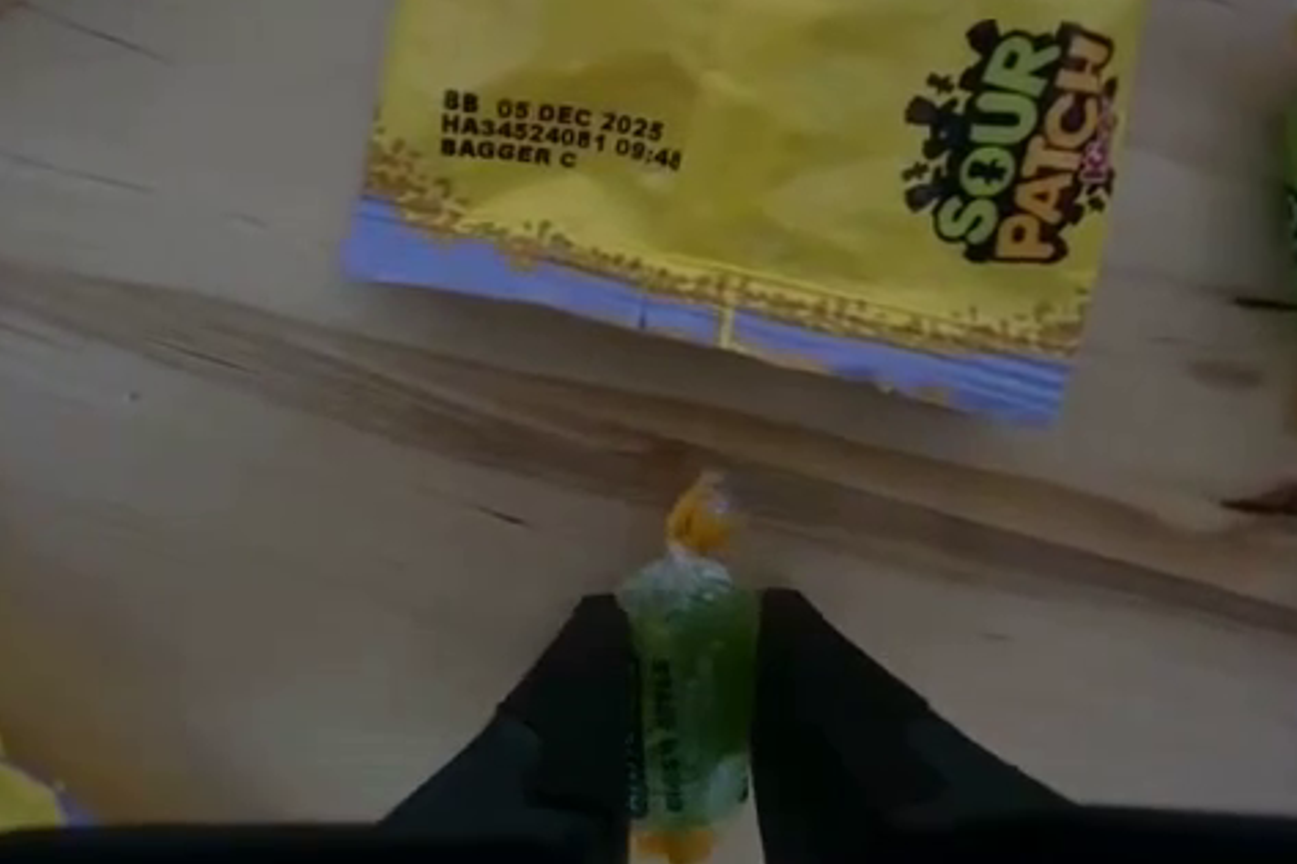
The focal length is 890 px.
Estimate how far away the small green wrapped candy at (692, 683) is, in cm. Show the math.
Physical size ≈ 4.2 cm
Edge pixels: (682, 496), (702, 860)
Size in pixels = √((702 - 682)² + (860 - 496)²) = 365 px
Distance from the camera = focal length · physical size / size in pixels = 890 · 4.2 / 365 = 10.2 cm
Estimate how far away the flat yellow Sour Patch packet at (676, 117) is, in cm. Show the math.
Physical size ≈ 7.6 cm
Edge pixels: (386, 59), (1112, 204)
Size in pixels = √((1112 - 386)² + (204 - 59)²) = 740 px
Distance from the camera = focal length · physical size / size in pixels = 890 · 7.6 / 740 = 9.1 cm
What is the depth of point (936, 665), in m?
0.112
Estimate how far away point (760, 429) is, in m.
0.104
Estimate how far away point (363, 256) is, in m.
0.095
